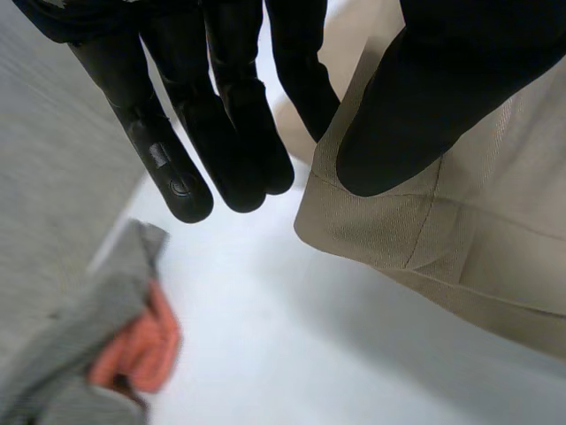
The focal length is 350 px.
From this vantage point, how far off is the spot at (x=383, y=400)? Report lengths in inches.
8.7 inches
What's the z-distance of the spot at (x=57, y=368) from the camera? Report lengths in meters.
0.328 meters
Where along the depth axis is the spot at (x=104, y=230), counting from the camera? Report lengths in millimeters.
701 millimeters
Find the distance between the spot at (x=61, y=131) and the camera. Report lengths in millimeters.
627 millimeters
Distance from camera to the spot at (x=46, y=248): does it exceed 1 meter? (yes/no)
no
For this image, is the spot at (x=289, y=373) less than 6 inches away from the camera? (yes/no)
no
